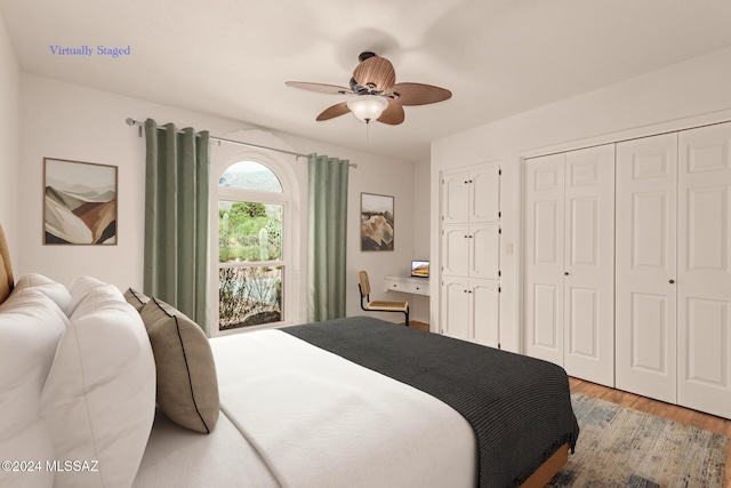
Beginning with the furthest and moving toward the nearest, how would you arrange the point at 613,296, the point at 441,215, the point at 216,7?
the point at 441,215
the point at 613,296
the point at 216,7

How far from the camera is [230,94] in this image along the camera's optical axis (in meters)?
3.07

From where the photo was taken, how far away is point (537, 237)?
3441 mm

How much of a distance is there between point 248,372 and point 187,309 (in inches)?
81.2

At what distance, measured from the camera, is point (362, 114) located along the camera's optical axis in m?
2.37

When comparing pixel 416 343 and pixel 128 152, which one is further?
pixel 128 152

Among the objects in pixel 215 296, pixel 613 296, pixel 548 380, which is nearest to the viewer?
pixel 548 380

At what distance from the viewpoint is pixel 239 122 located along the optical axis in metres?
3.79

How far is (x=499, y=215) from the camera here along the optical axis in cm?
371

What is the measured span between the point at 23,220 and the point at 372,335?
2.80 m

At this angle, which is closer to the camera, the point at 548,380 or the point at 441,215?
the point at 548,380

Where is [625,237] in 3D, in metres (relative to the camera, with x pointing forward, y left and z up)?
(2.88, -2.09, 0.06)

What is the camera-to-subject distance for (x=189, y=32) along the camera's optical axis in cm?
219

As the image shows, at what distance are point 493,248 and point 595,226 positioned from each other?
0.95 m

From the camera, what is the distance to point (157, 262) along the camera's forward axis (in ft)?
10.5

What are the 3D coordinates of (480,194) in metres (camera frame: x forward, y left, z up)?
(3.88, -1.24, 0.53)

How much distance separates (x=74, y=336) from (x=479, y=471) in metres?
1.27

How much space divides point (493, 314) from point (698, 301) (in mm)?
1623

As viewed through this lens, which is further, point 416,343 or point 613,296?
point 613,296

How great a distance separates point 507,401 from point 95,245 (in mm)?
3303

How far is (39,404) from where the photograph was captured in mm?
730

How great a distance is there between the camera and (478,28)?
2137mm

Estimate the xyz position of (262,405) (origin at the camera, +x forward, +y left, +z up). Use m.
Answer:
(1.28, 0.37, -0.58)
